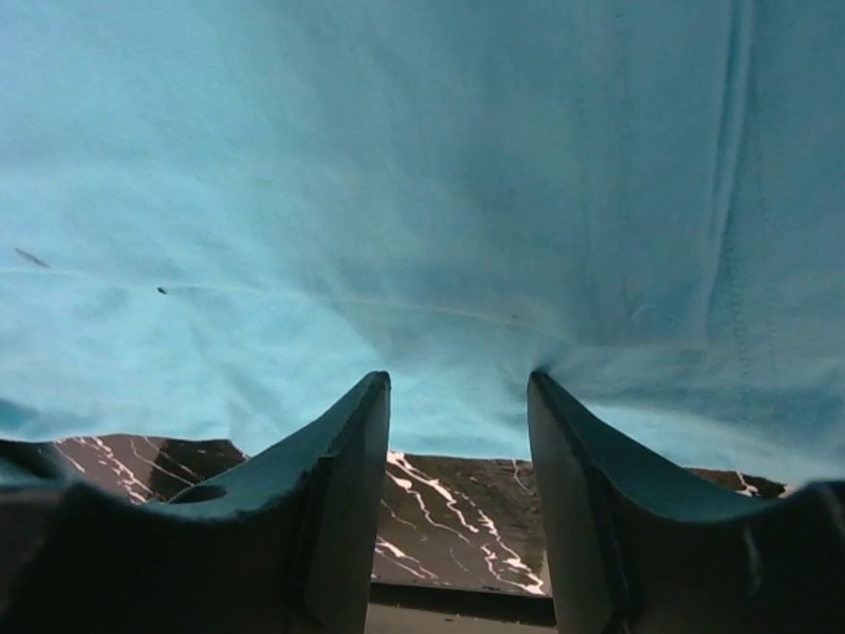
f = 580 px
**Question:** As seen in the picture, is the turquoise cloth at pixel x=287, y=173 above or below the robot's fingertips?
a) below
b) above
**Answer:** b) above

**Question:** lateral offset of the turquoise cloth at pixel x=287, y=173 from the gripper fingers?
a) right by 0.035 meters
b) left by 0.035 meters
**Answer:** b) left by 0.035 meters

